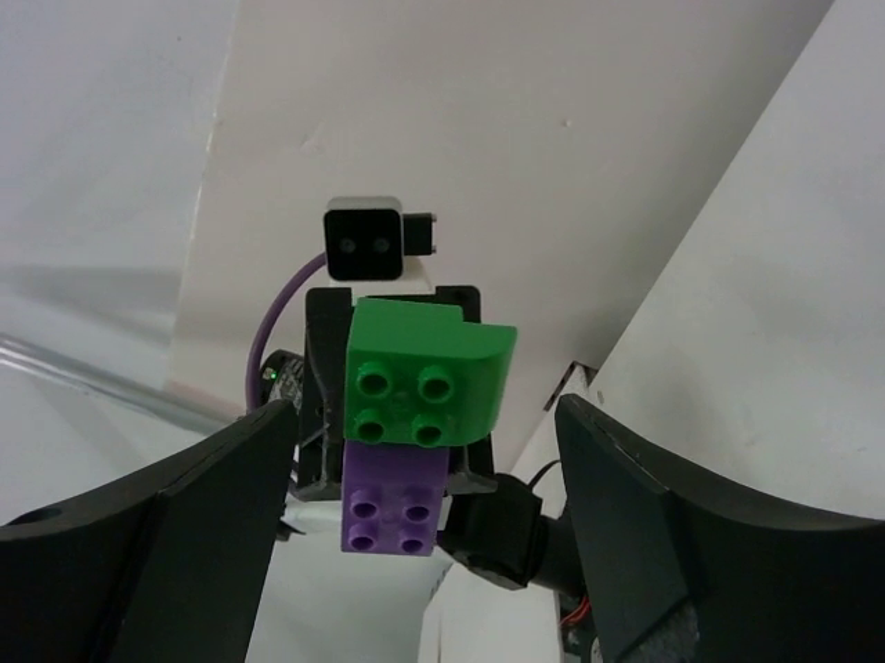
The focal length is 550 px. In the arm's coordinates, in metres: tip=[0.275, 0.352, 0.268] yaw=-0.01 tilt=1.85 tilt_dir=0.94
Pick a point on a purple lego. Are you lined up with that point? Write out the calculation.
Purple lego: at (394, 482)
Where the gripper would land if it went straight down: right of the image
Gap right in the image ≈ -0.027 m
Gap up in the image ≈ 0.005 m
Image right, in the arm's axes = (cos(yaw), sin(yaw)) = (cos(-0.01), sin(-0.01)) = (1.000, -0.010)
Image up, in the arm's axes = (-sin(yaw), cos(yaw)) = (0.010, 1.000)
Move = gap right * image right + gap up * image up = -0.027 * (1.000, -0.010) + 0.005 * (0.010, 1.000) = (-0.027, 0.005) m
Goal = tip + move = (0.275, 0.352) + (-0.027, 0.005) = (0.248, 0.357) m
Distance to move = sqrt((-0.027)^2 + 0.005^2) = 0.027 m
Lined up (within 0.02 m)? 0.027 >= 0.02, so no
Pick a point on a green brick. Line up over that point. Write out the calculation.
Green brick: at (425, 369)
Where the gripper would land if it went straight down: right of the image
Gap right in the image ≈ 0.012 m (as if seen from straight overhead; perspective puts the point's pixel left of the landing spot)
Gap up in the image ≈ -0.010 m
Image right, in the arm's axes = (cos(yaw), sin(yaw)) = (cos(-0.01), sin(-0.01)) = (1.000, -0.010)
Image up, in the arm's axes = (-sin(yaw), cos(yaw)) = (0.010, 1.000)
Move = gap right * image right + gap up * image up = 0.012 * (1.000, -0.010) + (-0.010) * (0.010, 1.000) = (0.012, -0.010) m
Goal = tip + move = (0.275, 0.352) + (0.012, -0.010) = (0.287, 0.342) m
Distance to move = sqrt(0.012^2 + (-0.010)^2) = 0.016 m
Already lined up (within 0.02 m)? 0.016 < 0.02, so yes
